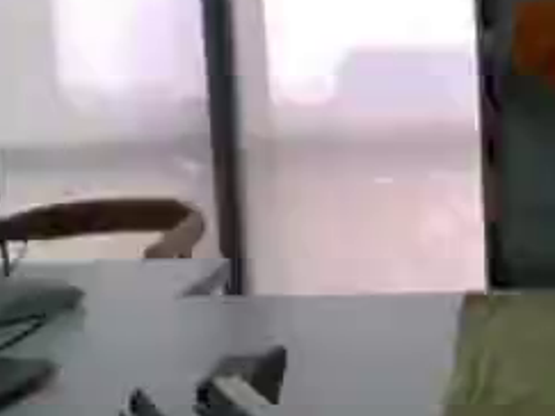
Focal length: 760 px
Distance of pixel (457, 284) relative to pixel (224, 28)? [cm] Roughly is fine. Just the number. Answer: 89
I need the actual distance from pixel (154, 264) to pixel (67, 257), not the on-screen one. [cm] Roughly is fine. Just the number. Answer: 114
Where along the depth axis is pixel (67, 257), counting from the camera? [cm] Roughly is fine. Just the number. Answer: 212
In this photo, does pixel (154, 264) lie less than 40 cm from the point the shot was taken from? Answer: no
Check which of pixel (23, 140) and pixel (457, 284) is farther from the camera. Answer: pixel (23, 140)
Work out how far pixel (499, 332) is from the camera's viewpoint. [cm] Roughly is fine. Just the number. Answer: 63
How far into the scene is pixel (224, 28), counting from the camera? [cm] Roughly is fine. Just the number. Answer: 199
Any idea how far pixel (23, 140) is from pixel (499, 332)? [cm] Roughly is fine. Just the number. Answer: 183
